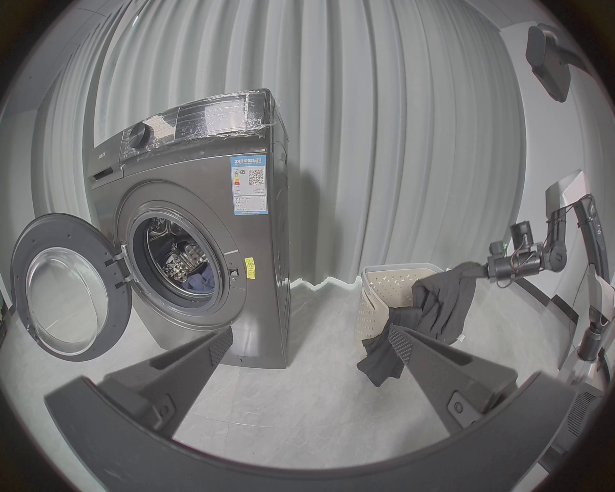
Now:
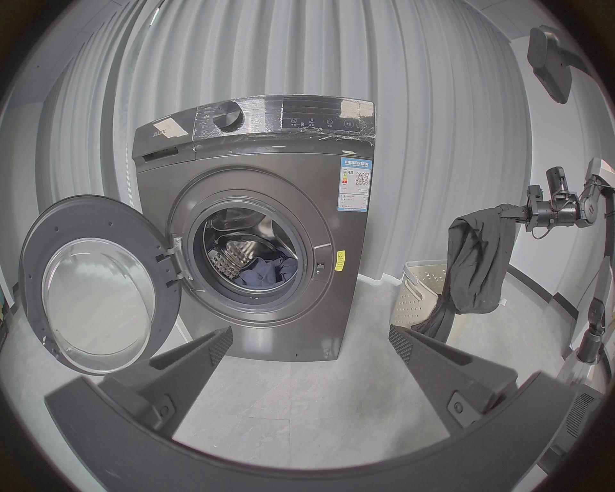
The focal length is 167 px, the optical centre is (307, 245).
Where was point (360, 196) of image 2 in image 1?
[256, 197]
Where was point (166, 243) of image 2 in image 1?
[114, 250]
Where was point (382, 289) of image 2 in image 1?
[354, 294]
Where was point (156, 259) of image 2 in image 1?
[105, 264]
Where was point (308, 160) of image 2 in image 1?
[200, 166]
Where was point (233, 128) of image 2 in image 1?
[142, 146]
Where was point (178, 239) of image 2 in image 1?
[123, 246]
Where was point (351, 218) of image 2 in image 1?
[252, 222]
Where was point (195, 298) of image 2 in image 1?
[144, 299]
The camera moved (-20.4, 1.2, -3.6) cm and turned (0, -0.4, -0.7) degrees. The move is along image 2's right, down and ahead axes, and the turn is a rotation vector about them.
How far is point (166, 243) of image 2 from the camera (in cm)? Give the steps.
Match in image 1: (114, 250)
Lens distortion: too large to triangulate
Depth: about 35.2 cm
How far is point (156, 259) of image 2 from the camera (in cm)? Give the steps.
Match in image 1: (105, 264)
Lens distortion: too large to triangulate
Depth: about 32.1 cm
